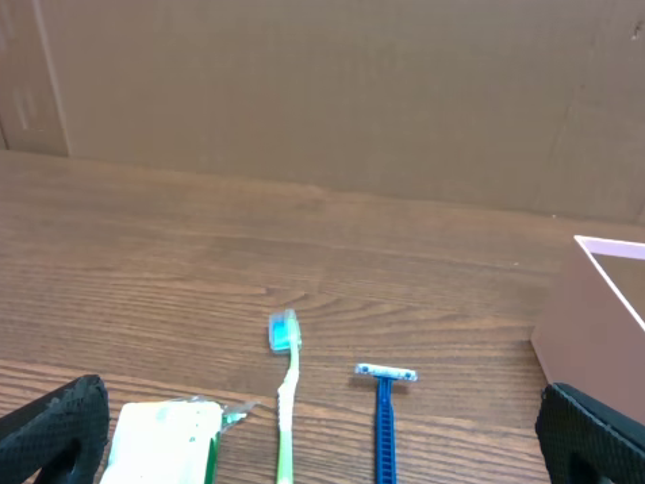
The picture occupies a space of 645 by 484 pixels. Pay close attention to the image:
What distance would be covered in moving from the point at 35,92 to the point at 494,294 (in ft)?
2.101

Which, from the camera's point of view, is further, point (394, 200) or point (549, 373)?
point (394, 200)

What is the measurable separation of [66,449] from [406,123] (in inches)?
21.29

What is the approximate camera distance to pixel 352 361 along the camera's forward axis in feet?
1.106

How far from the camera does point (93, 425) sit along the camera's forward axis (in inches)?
3.53

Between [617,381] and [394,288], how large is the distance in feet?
0.667

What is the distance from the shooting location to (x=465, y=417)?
300 mm

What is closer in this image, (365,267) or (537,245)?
(365,267)

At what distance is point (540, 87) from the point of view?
522 mm

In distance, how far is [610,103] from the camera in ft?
1.715

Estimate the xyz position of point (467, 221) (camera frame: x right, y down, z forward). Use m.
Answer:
(0.187, -0.027, 0.565)

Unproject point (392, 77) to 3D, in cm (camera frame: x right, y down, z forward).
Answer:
(8.6, -20.1, 53.5)

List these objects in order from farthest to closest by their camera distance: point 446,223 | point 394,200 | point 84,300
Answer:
point 394,200 → point 446,223 → point 84,300

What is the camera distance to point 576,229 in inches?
22.46

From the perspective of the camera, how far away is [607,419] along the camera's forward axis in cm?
7.4

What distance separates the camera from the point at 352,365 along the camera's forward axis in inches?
13.10

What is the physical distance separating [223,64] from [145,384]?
15.95 inches

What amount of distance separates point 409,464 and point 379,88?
429mm

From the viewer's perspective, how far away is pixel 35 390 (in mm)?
291

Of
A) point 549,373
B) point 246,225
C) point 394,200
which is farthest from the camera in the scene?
point 394,200

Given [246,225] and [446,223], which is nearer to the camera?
[246,225]

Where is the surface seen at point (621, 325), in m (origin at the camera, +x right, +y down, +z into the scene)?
(0.177, 0.049, 0.255)

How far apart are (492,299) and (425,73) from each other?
0.283m
